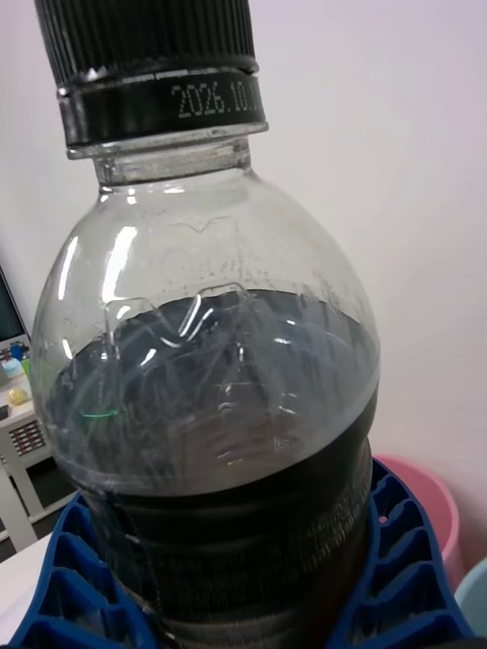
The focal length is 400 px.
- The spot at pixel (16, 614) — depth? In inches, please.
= 25
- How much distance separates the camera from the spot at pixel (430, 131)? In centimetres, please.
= 25
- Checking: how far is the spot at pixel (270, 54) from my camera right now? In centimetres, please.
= 32
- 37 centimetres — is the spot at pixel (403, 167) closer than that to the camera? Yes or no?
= Yes
